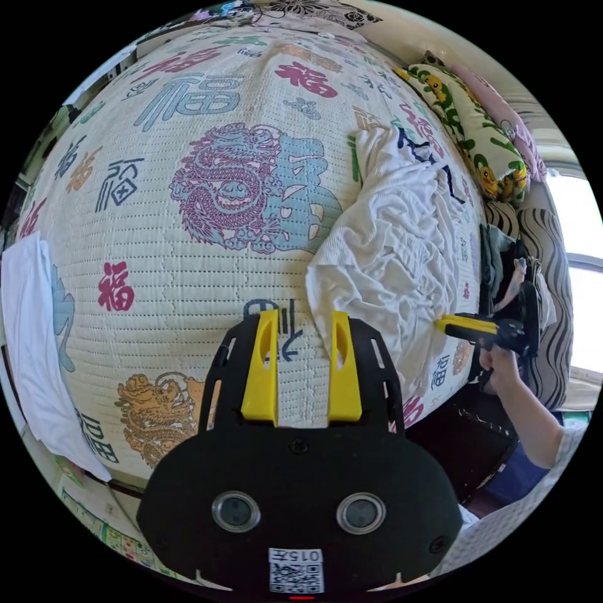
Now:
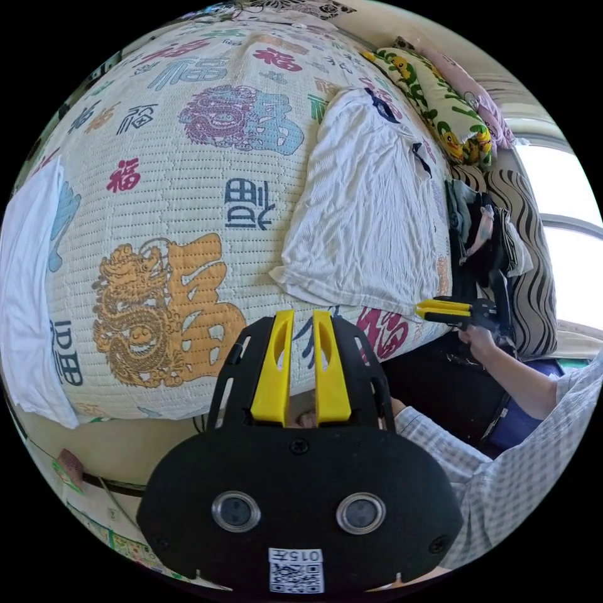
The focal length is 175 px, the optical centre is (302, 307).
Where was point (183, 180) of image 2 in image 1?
[188, 303]
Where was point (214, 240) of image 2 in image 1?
hidden
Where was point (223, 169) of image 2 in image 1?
[237, 287]
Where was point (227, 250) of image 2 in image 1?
hidden
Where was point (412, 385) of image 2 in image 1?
[420, 437]
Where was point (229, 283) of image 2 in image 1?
hidden
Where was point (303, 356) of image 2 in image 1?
hidden
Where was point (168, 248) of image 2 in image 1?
[186, 383]
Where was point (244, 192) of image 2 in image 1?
hidden
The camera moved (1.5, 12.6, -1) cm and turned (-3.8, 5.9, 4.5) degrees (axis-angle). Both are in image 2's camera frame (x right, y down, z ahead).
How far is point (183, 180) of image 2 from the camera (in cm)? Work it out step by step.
In image 1: (188, 303)
Lens distortion: too large to triangulate
Depth ≈ 12.6 cm
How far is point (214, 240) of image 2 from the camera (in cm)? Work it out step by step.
In image 1: hidden, so can't triangulate
Depth ≈ 15.4 cm
